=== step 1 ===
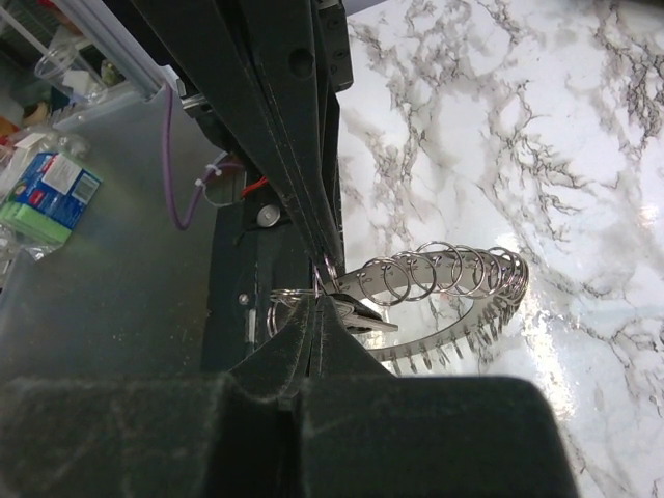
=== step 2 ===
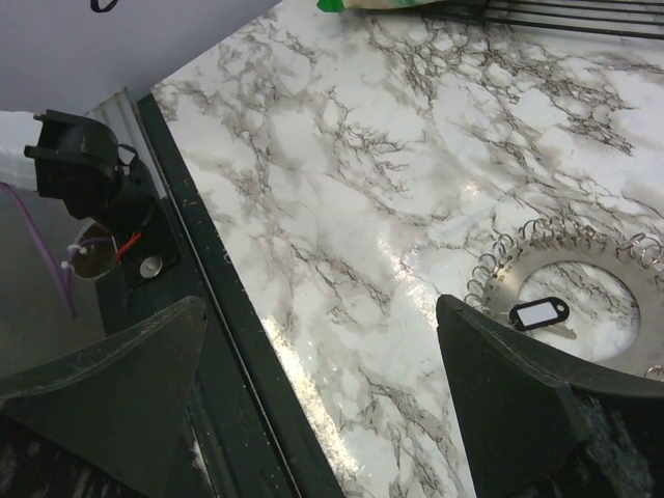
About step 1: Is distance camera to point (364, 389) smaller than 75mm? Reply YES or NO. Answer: YES
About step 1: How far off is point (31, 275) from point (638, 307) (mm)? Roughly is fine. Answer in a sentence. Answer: The actual distance between point (638, 307) and point (31, 275) is close to 739mm.
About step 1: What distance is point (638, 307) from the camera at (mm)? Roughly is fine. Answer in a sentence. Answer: The camera is separated from point (638, 307) by 301mm.
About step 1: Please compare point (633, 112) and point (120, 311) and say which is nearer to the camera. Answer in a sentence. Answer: Point (633, 112) and point (120, 311) differ in depth, and the closer of them is point (633, 112).
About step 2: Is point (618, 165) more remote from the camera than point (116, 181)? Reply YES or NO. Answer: NO
